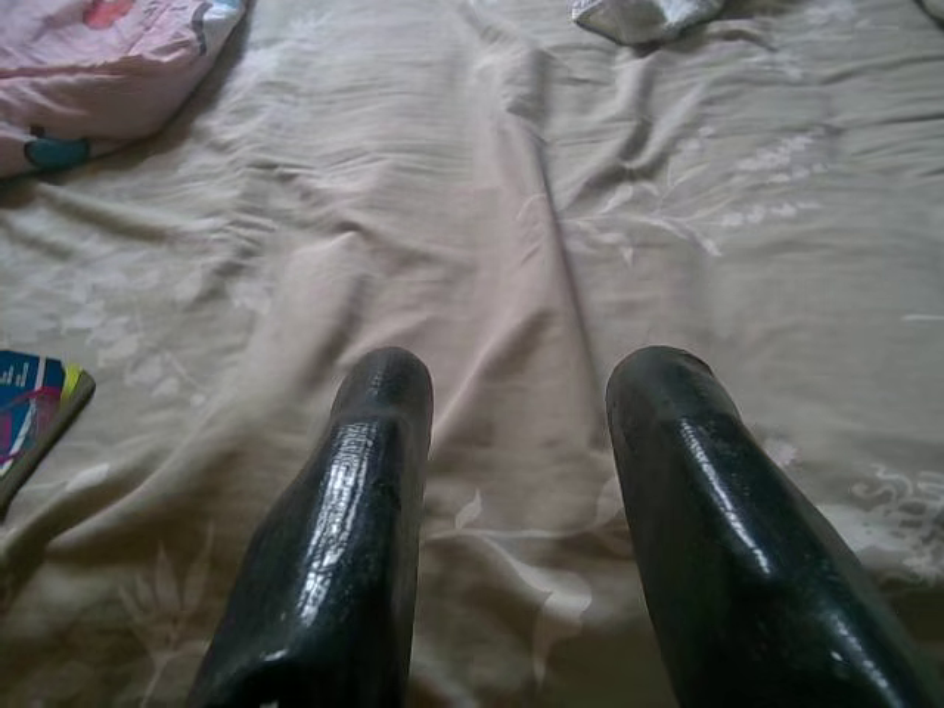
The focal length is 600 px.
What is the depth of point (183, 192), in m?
0.440
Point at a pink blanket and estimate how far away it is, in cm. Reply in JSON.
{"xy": [96, 73], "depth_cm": 46.4}
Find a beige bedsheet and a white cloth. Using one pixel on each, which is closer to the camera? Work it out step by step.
Beige bedsheet: at (493, 191), depth: about 40.3 cm
White cloth: at (634, 25), depth: about 50.8 cm
Depths: 40.3 < 50.8
Closer: beige bedsheet
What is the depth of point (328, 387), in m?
0.301
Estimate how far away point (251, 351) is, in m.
0.334
